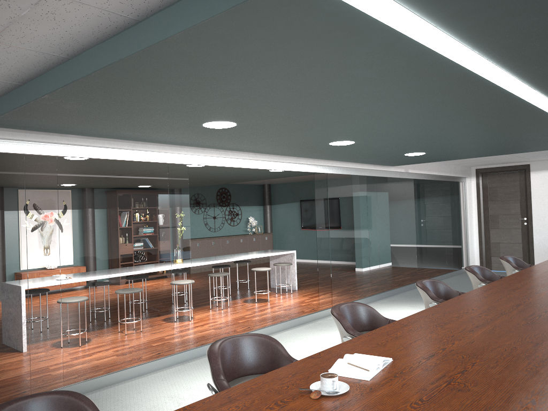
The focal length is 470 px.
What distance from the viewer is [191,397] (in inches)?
142

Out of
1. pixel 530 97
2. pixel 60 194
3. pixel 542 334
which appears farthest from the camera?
pixel 60 194

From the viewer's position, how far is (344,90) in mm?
2626

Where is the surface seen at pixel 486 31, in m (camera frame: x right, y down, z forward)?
(0.81, -0.67, 1.82)

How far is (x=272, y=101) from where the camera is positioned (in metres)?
2.83

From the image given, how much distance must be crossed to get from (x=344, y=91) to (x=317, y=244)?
3.67m

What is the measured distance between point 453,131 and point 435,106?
1185 millimetres

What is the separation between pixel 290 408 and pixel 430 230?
757cm

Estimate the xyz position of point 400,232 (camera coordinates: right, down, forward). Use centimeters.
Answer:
(206, 44, 777)

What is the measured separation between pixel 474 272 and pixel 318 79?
3.08 m

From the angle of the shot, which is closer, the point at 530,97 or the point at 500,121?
the point at 530,97

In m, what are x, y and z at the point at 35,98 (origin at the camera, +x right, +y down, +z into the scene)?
(-1.29, -0.58, 2.58)

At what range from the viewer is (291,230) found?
44.0ft

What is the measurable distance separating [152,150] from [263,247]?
30.2 feet

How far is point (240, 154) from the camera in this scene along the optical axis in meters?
5.02

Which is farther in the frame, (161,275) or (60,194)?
(161,275)

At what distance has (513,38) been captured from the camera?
190 cm

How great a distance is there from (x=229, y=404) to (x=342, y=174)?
5179mm

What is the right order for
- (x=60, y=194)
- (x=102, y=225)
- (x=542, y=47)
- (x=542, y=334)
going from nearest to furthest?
(x=542, y=47) < (x=542, y=334) < (x=60, y=194) < (x=102, y=225)

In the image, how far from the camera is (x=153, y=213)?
4.31m

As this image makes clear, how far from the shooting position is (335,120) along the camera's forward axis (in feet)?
11.4

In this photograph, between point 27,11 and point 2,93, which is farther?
point 2,93

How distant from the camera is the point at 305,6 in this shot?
1535 millimetres
